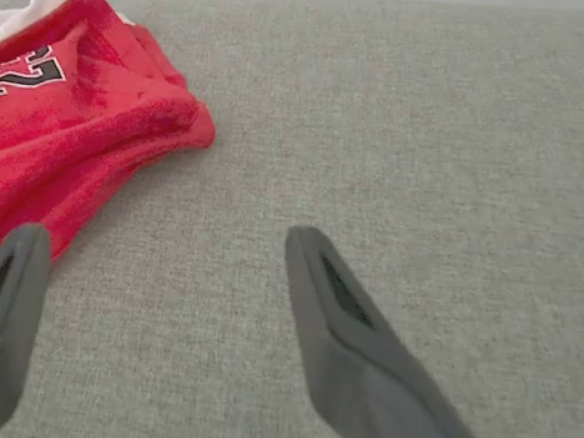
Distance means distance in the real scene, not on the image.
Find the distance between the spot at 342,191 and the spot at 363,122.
4.4 centimetres.

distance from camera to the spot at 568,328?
20.0 centimetres.

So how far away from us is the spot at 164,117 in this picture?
21.9 centimetres.

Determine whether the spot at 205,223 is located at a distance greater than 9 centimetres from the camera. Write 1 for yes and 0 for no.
1

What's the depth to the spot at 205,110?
23.9 centimetres.

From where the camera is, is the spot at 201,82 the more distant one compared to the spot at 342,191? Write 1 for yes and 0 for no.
1

